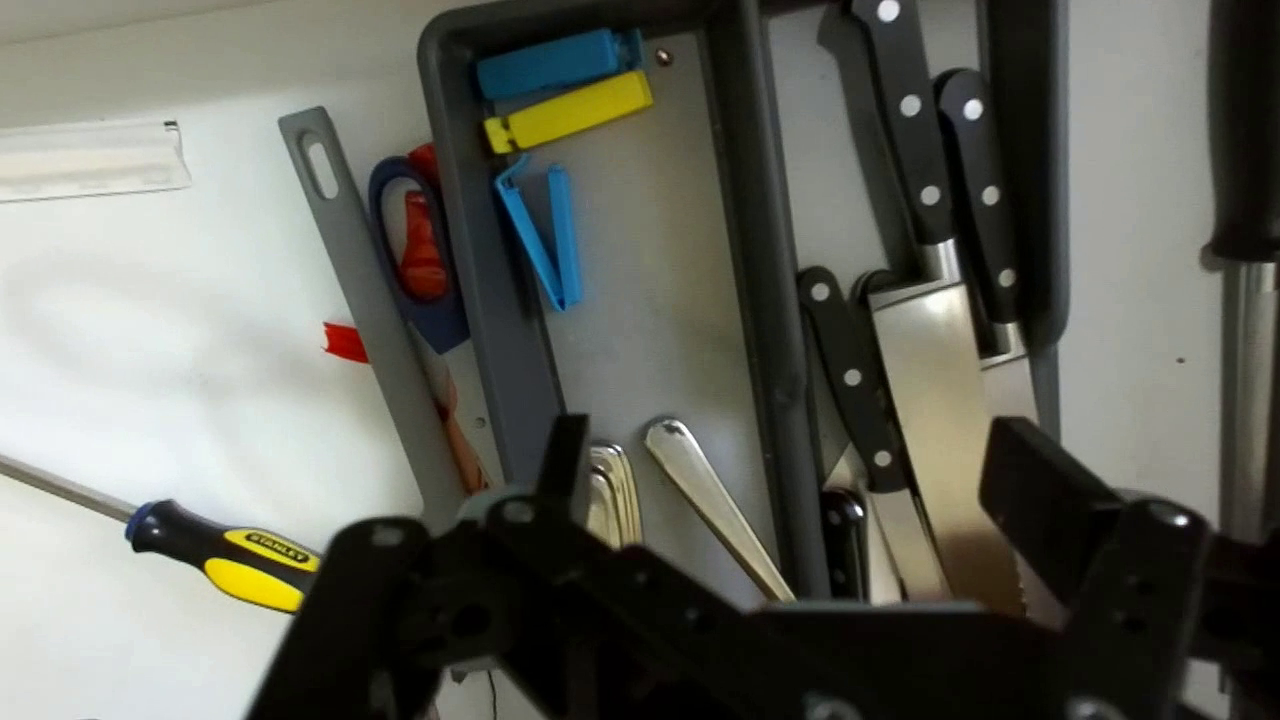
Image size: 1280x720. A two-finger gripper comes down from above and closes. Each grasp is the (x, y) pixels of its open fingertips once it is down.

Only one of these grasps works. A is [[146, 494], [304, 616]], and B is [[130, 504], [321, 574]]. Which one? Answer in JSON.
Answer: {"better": "B", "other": "slips"}

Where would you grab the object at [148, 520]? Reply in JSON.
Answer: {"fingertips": [[212, 596], [246, 483]]}

